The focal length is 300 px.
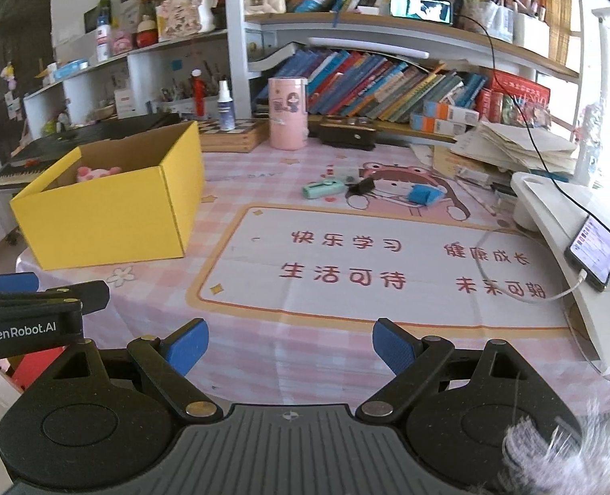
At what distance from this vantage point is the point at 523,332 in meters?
0.24

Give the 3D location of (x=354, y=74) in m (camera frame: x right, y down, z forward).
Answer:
(0.133, -0.449, 0.681)

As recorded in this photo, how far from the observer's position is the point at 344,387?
0.26 metres

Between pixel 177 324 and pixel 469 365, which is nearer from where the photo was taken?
pixel 469 365

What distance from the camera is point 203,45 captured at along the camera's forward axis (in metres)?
0.86

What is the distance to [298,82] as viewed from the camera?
550 mm

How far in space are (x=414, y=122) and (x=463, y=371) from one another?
2.398ft

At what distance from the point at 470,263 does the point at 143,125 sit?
0.85 metres

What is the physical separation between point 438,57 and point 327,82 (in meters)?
0.34

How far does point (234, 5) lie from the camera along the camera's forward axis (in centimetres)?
53.6

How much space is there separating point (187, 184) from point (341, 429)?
1.224 ft

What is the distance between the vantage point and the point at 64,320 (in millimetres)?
89

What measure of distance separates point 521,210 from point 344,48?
0.57 metres

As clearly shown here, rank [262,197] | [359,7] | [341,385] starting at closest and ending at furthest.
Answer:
[341,385] → [262,197] → [359,7]

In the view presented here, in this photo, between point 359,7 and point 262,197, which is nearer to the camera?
point 262,197

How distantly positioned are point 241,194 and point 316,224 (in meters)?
0.14

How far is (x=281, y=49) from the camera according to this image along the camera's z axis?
0.64 meters

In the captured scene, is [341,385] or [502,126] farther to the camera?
[502,126]

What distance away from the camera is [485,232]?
1.262 ft

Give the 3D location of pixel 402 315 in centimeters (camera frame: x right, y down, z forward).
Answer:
(9.3, 6.4, 27.0)

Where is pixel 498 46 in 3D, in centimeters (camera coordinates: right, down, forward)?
(46.6, -47.4, 47.7)

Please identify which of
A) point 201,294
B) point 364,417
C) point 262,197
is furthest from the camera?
point 262,197

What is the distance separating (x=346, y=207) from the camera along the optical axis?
0.43 meters
